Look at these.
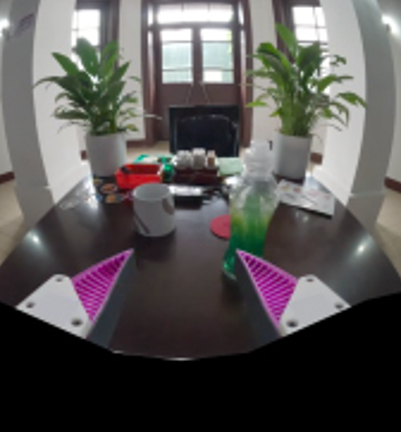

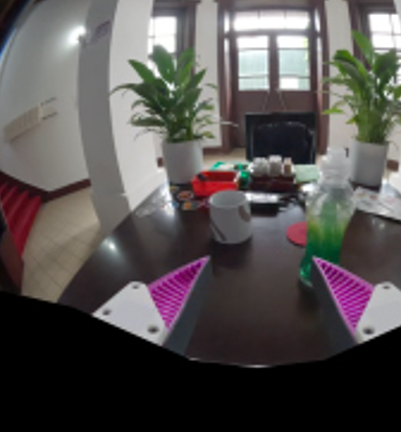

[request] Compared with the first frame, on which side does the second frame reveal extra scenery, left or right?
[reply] left
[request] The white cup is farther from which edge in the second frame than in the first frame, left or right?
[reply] left
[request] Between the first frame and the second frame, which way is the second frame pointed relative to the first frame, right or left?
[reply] left
